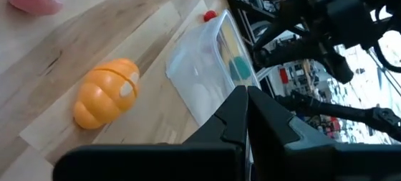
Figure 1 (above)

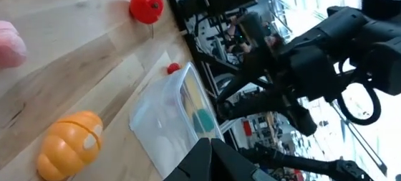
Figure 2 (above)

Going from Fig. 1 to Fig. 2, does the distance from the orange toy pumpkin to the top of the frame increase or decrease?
increase
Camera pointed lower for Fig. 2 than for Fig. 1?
no
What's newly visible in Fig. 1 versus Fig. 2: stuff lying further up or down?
down
